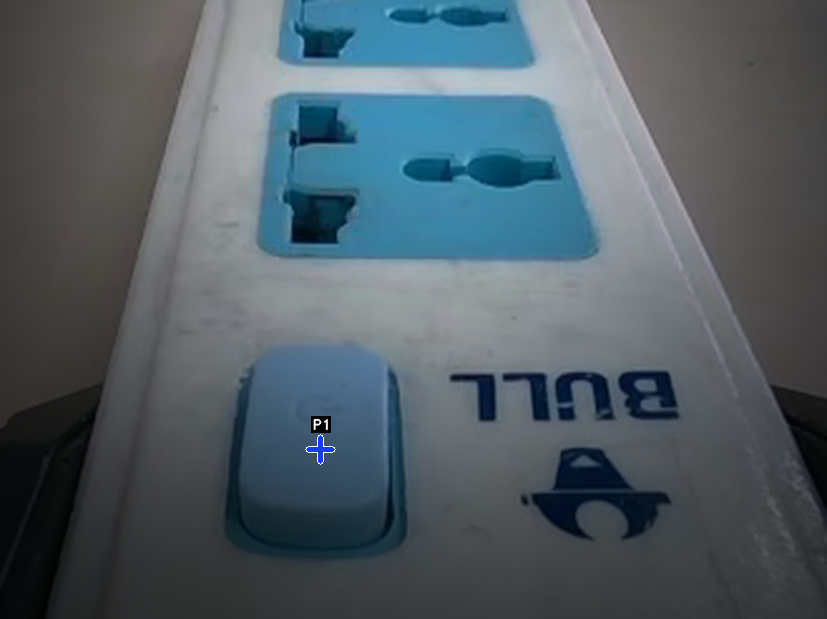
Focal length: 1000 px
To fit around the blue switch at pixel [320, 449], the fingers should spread 1.3 cm.
